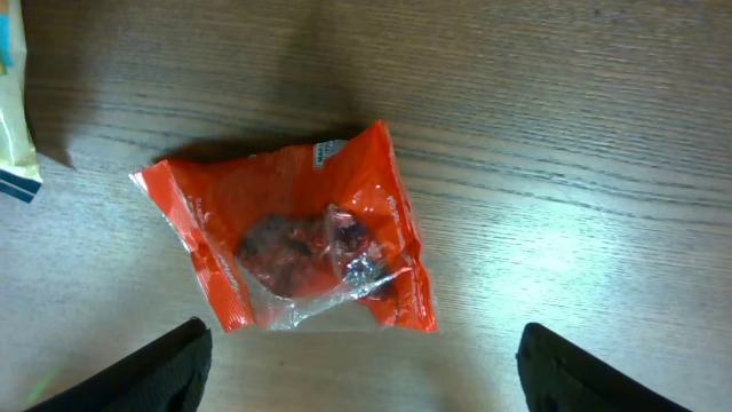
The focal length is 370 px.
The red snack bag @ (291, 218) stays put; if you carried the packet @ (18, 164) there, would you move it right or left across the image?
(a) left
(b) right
b
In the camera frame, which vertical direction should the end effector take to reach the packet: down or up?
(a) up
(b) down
a
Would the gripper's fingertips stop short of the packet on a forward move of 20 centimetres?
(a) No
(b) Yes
a
